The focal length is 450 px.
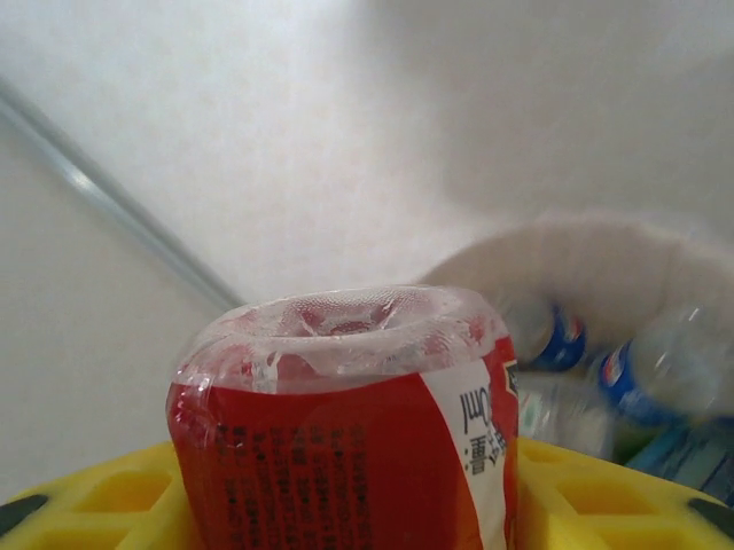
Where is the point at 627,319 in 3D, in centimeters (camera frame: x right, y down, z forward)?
(22.6, 3.5, 38.8)

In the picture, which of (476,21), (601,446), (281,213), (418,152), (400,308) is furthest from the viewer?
(281,213)

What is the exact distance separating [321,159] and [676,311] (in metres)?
0.42

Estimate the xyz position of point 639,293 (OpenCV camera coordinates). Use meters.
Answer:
(0.217, 0.012, 0.356)

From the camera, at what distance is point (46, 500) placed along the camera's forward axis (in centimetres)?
6.2

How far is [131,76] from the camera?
0.56 m

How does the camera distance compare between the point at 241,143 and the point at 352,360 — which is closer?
the point at 352,360

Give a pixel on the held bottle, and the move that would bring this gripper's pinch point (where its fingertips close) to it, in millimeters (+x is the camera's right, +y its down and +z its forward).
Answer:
(344, 424), offset (-3, -18, -37)

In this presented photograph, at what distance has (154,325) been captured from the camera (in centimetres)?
79.2

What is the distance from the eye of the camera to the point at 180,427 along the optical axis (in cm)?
6.1

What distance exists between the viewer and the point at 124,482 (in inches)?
2.75

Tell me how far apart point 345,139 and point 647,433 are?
0.42 m

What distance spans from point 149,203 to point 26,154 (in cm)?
17.8

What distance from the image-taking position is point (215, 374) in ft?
0.20

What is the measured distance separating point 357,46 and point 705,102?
333 mm

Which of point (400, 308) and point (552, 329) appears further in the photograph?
point (552, 329)

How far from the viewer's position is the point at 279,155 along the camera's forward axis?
59.0 cm

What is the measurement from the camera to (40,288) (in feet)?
2.14
